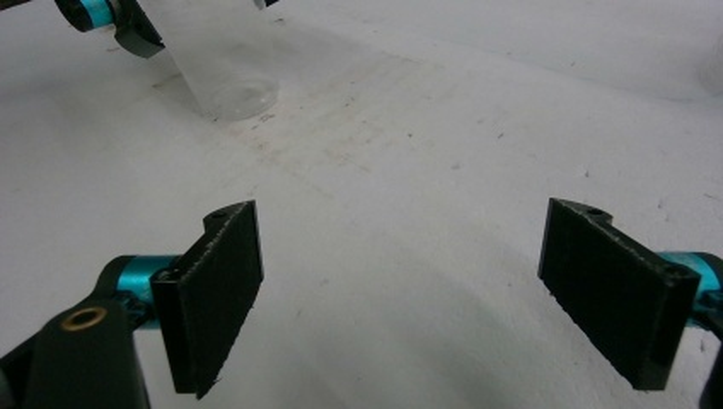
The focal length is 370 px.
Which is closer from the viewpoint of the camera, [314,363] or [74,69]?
[314,363]

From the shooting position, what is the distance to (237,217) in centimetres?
8.5

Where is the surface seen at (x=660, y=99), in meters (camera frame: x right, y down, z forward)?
(0.158, -0.055, 0.192)

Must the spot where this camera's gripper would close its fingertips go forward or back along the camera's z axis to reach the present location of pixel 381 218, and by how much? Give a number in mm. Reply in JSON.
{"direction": "forward", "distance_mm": 41}

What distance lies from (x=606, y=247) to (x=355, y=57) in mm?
214

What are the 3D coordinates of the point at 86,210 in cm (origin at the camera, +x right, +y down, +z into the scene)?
(-12.7, 0.2, 17.0)

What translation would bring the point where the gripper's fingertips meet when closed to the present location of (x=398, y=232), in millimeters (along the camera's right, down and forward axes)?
(6, 3, 35)

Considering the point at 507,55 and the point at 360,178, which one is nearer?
the point at 360,178

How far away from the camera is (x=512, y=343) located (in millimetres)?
115

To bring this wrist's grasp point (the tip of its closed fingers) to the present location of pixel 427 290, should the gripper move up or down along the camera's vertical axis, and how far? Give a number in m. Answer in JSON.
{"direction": "down", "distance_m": 0.022}

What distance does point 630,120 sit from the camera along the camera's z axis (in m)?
0.18

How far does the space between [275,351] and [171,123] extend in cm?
15.7

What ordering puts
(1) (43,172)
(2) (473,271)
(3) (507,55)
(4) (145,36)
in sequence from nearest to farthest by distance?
(2) (473,271)
(4) (145,36)
(1) (43,172)
(3) (507,55)

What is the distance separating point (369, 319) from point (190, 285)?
7.4 cm

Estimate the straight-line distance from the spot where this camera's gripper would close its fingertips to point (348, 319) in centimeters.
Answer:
3.5

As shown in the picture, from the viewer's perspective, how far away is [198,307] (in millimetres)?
65

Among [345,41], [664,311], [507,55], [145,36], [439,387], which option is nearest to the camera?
[664,311]

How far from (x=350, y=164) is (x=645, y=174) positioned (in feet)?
0.42

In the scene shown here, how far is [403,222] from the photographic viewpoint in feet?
0.49

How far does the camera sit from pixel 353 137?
19.1cm

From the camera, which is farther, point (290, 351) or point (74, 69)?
point (74, 69)

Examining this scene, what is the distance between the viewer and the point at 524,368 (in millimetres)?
110

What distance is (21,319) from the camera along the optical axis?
0.13 meters

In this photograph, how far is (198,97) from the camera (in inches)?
8.39

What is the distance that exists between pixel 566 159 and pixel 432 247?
0.08 meters

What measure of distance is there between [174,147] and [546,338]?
192 millimetres

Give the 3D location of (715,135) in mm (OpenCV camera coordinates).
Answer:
(165, -32, 171)
